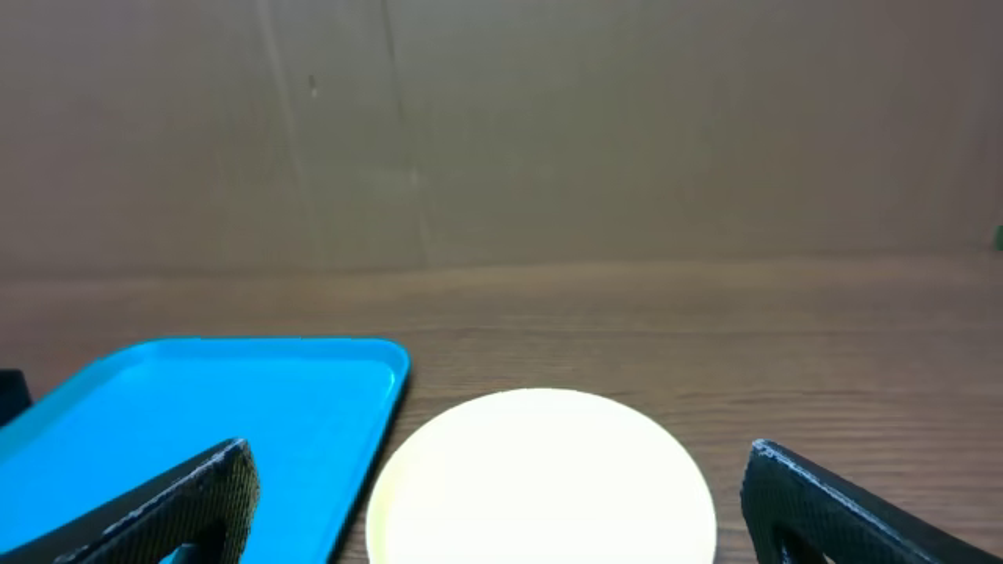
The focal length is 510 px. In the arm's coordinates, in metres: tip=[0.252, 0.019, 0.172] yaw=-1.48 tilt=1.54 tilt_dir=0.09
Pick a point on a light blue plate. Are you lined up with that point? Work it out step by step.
Light blue plate: pixel (298, 394)
Where the gripper would land if lowered straight down: below the image
Gap right in the image ≈ -0.179 m
Gap up in the image ≈ 0.262 m
Image right, in the arm's axes = (cos(yaw), sin(yaw)) = (cos(-1.48), sin(-1.48)) = (0.091, -0.996)
Image up, in the arm's axes = (-sin(yaw), cos(yaw)) = (0.996, 0.091)
Move = gap right · image right + gap up · image up = -0.179 · (0.091, -0.996) + 0.262 · (0.996, 0.091) = (0.245, 0.202) m
Target = tip + move = (0.252, 0.019) + (0.245, 0.202) = (0.497, 0.221) m
Length of the move = √(0.245² + 0.202²) = 0.318 m
Lined up (within 0.02 m)? 0.318 ≥ 0.02, so no
